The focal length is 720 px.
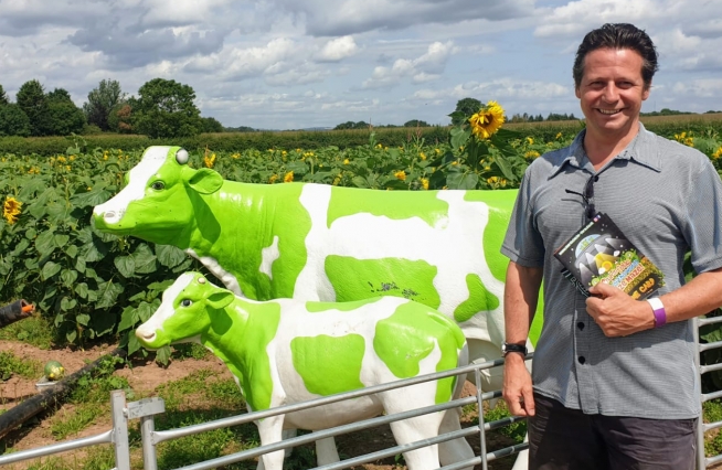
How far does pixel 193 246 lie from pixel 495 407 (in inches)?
120

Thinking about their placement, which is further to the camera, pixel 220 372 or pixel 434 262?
pixel 220 372

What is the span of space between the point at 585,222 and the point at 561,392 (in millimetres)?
645

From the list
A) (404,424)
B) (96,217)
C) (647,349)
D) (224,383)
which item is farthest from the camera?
(224,383)

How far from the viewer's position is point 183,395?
6.88m

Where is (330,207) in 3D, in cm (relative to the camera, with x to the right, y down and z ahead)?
(-19, -17, 451)

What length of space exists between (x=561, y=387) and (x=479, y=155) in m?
4.67

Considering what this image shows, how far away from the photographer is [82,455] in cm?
552

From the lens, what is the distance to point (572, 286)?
2.65m

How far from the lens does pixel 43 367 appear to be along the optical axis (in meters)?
7.71

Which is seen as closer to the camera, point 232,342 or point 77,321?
point 232,342

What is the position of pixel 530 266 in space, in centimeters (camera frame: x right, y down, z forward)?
(69, 13, 291)

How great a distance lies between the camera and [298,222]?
448 centimetres

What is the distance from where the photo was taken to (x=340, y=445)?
5797 millimetres

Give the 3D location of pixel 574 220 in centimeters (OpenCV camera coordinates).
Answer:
(77, -5, 260)

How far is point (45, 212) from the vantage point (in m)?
8.64

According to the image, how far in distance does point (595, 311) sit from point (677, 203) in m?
0.46

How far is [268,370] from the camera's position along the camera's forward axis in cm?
395

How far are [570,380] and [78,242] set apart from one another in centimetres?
677

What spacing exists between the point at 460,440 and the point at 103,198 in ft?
17.8

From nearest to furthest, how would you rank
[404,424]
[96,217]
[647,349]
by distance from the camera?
[647,349], [404,424], [96,217]

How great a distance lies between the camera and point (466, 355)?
12.7 ft

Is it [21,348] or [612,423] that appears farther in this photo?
[21,348]
